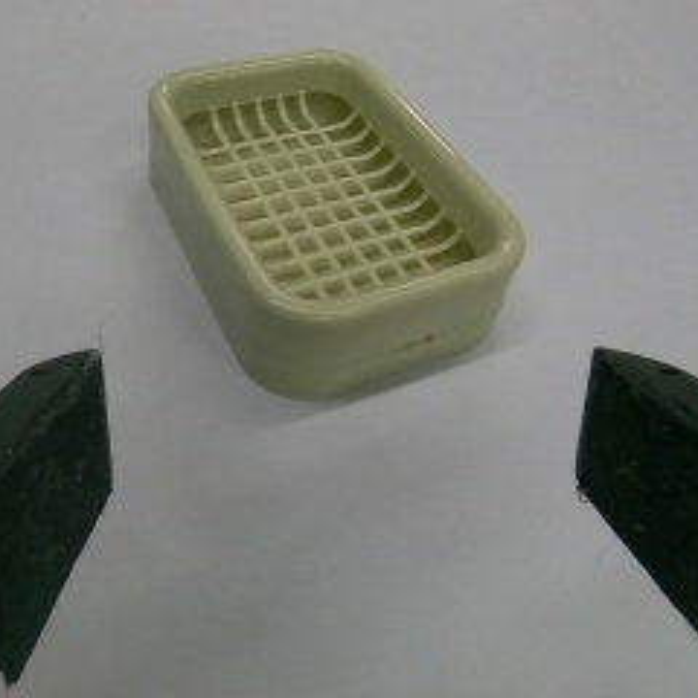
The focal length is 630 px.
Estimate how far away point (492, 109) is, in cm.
27.9
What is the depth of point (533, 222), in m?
0.233
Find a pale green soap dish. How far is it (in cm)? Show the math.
Position in the image: (350, 237)
Edge pixels: (197, 270), (448, 149)
Span in the image = sqrt((448 - 197)^2 + (270 - 149)^2) = 279 px
Physical span: about 8.9 cm
Depth = focal length * physical span / span in the image = 630 * 8.9 / 279 = 20.1 cm
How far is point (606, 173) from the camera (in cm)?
25.6
